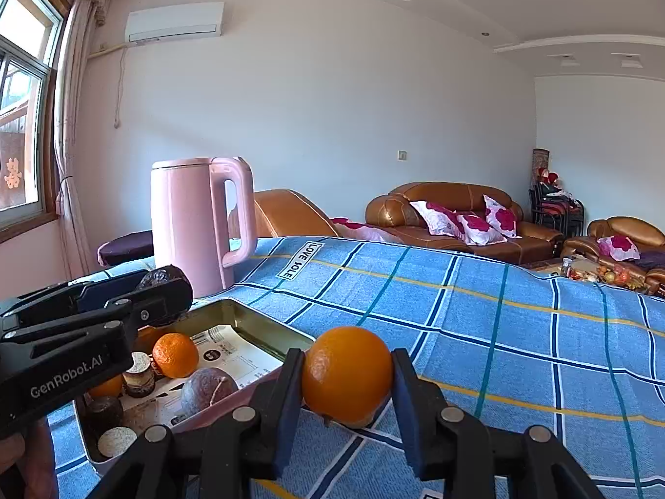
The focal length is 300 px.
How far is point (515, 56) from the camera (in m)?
2.663
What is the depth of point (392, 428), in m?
0.204
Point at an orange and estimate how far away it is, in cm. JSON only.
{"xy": [347, 374], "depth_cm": 10.2}
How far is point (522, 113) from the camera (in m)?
3.176
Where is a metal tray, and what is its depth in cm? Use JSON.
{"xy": [253, 322], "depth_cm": 30.0}
